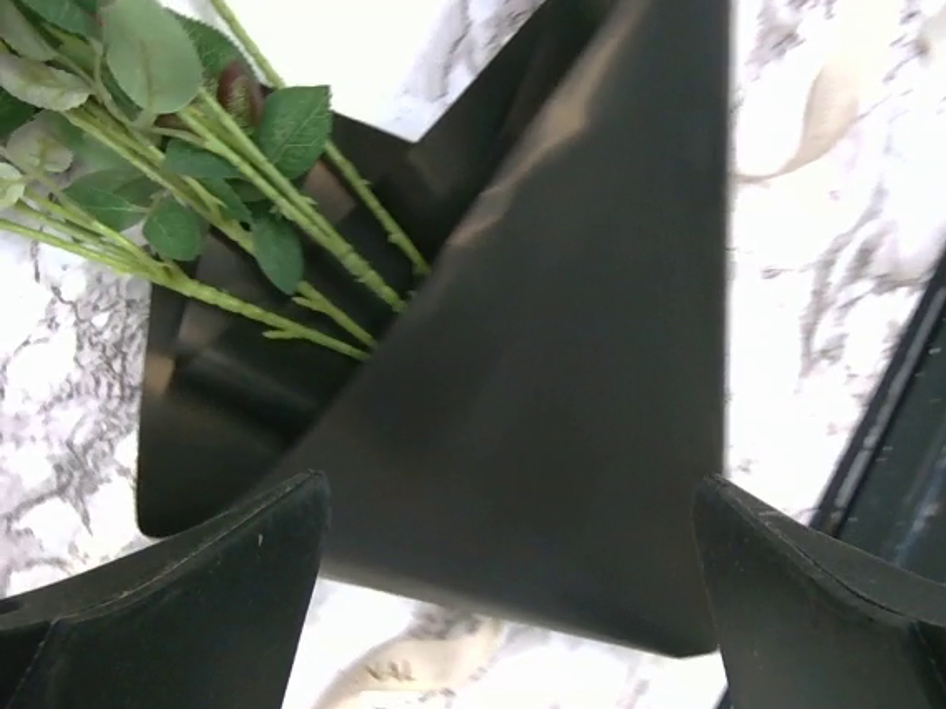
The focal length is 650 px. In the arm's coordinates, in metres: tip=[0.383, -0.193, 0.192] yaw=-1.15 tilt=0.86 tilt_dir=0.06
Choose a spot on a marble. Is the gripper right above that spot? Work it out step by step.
Marble: at (835, 241)
Where the gripper would land: (427, 443)
Offset right in the picture ≈ 0.291 m
Offset up in the picture ≈ 0.101 m
Picture right, in the arm's axes = (cos(yaw), sin(yaw)) = (cos(-1.15), sin(-1.15)) = (0.408, -0.913)
Picture up, in the arm's axes = (-sin(yaw), cos(yaw)) = (0.913, 0.408)
Move = offset right × picture right + offset up × picture up = 0.291 × (0.408, -0.913) + 0.101 × (0.913, 0.408) = (0.211, -0.224) m
Goal = tip + move = (0.383, -0.193) + (0.211, -0.224) = (0.594, -0.417) m
Distance to move = √(0.211² + (-0.224)²) = 0.308 m
Lined up (within 0.02 m)? 0.308 ≥ 0.02, so no
